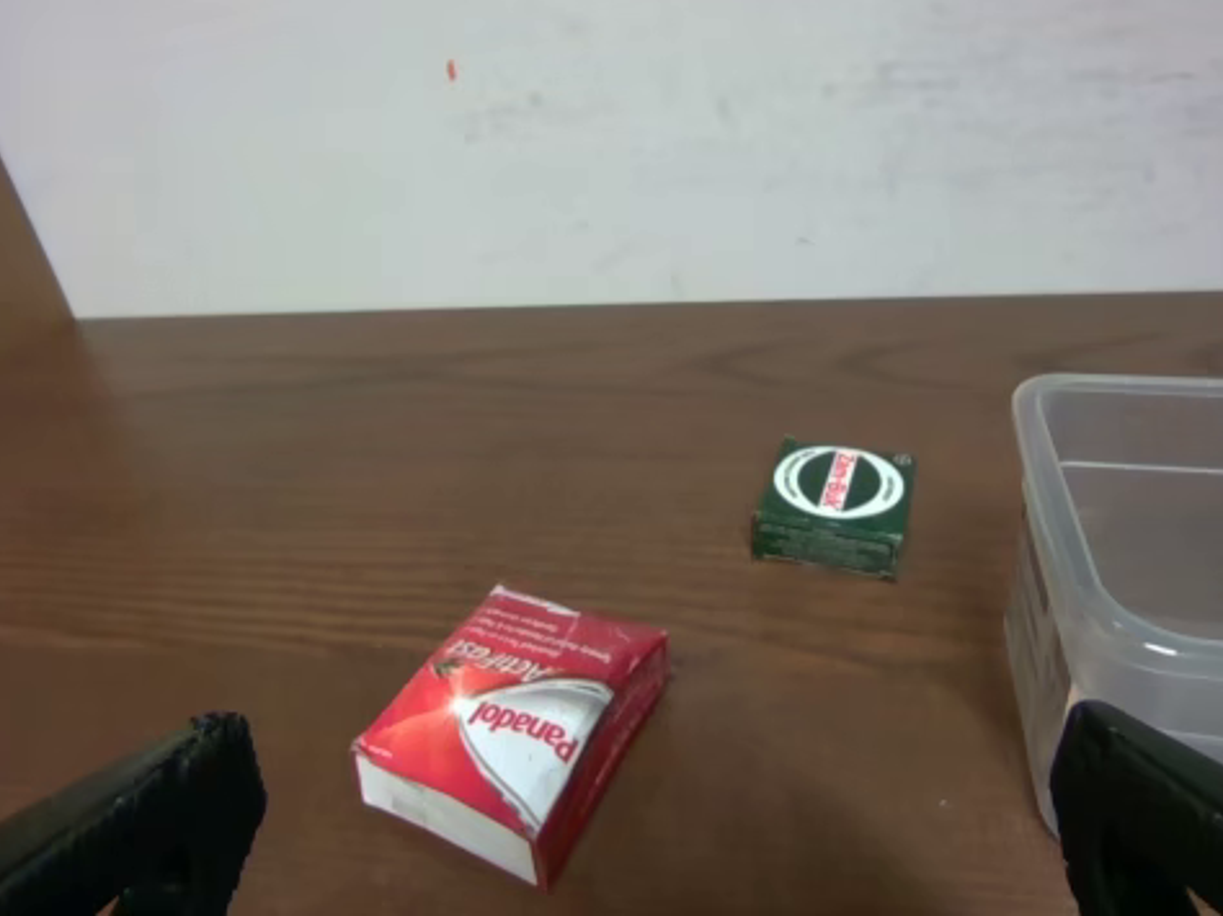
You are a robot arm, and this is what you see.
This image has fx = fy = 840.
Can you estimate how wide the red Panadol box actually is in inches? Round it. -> approximately 3 inches
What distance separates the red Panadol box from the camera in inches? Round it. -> approximately 10 inches
